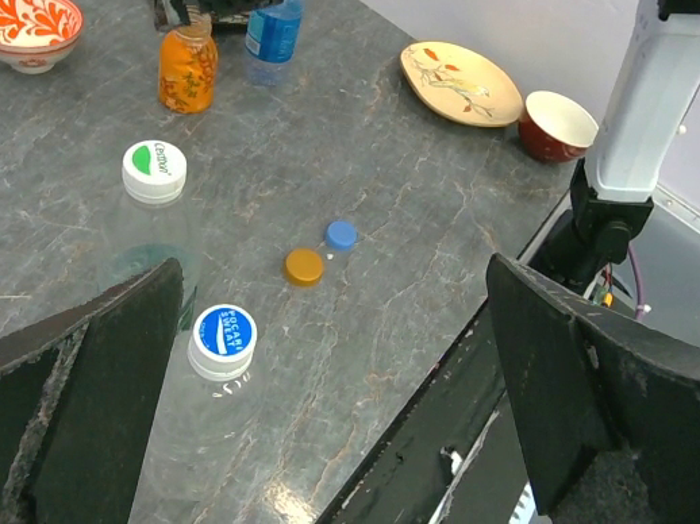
Which direction, right or left, would the orange cap located at 303,266 need to go to end up on the other side of the orange bottle located at 189,54 as seen by the camera?
(1) left (2) right
Answer: 1
After mirroring the image horizontally, which of the two has the larger x coordinate, the orange bottle located at 189,54 or the orange cap located at 303,266?
(1) the orange bottle (2) the orange cap
Answer: 1
